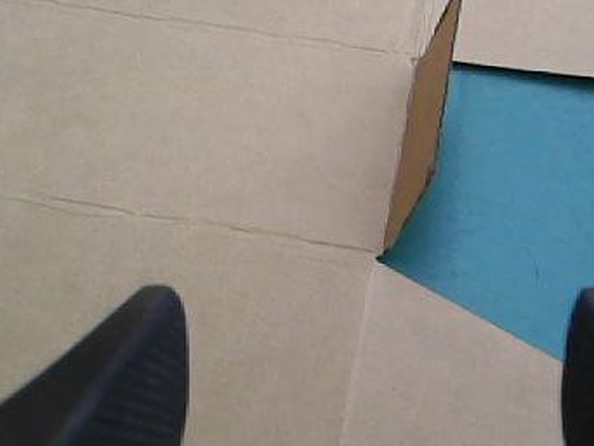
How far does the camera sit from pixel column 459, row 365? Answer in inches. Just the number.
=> 13.9
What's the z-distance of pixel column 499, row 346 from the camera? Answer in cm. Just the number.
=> 35.5
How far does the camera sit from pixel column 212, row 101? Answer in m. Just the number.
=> 0.402
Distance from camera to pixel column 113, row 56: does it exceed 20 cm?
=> Yes.
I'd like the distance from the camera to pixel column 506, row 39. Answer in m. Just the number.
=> 0.394
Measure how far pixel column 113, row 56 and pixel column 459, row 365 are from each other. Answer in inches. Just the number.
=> 8.5
